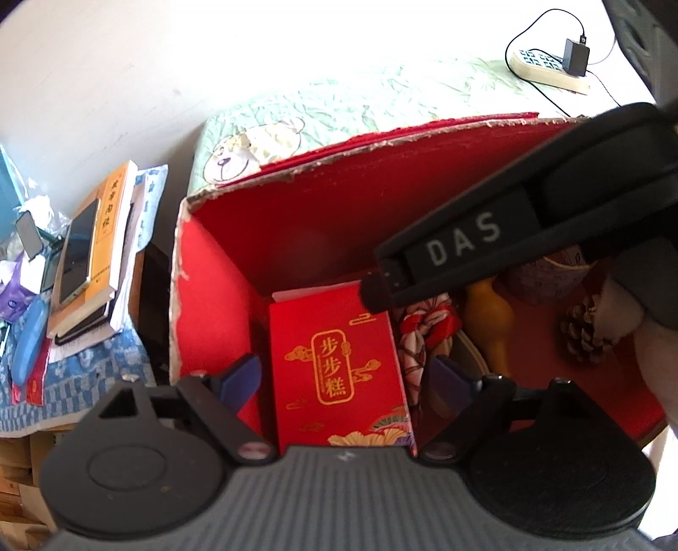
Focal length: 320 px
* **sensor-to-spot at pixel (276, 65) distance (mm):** 429
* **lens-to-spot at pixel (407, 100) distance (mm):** 396
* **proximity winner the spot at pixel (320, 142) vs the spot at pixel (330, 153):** spot at pixel (330, 153)
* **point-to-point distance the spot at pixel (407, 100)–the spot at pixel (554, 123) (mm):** 287
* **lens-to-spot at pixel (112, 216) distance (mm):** 330
